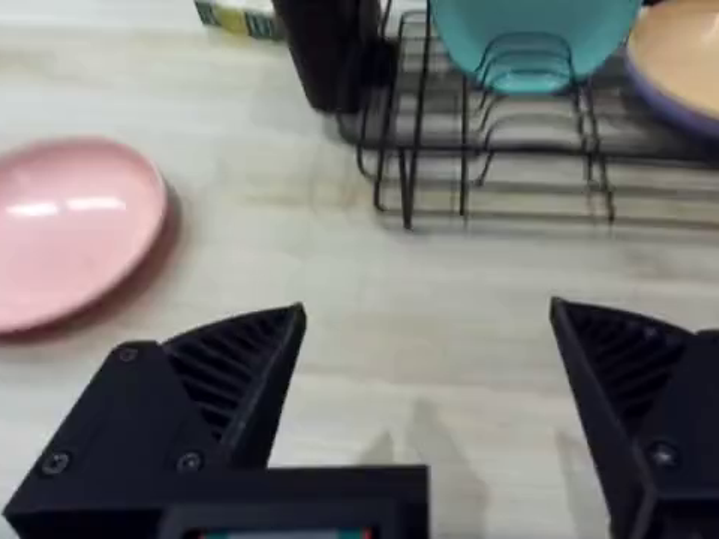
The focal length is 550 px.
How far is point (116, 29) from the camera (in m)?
0.577
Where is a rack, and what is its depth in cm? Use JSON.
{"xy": [557, 134], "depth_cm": 47.7}
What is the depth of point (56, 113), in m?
0.498
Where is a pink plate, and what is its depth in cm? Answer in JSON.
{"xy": [48, 219], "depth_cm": 42.4}
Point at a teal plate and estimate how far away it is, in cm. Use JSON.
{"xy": [531, 45], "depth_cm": 49.0}
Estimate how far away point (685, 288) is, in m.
0.383
